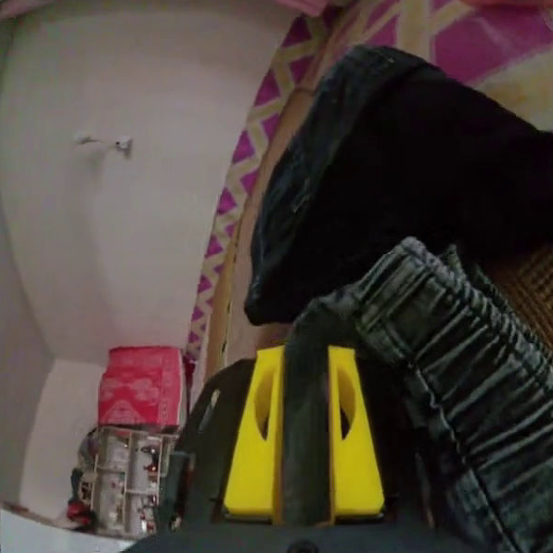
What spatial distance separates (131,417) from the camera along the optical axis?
266.2 centimetres

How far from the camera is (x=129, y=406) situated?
2746 mm

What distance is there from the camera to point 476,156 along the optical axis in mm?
183

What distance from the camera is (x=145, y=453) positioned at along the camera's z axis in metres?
2.65
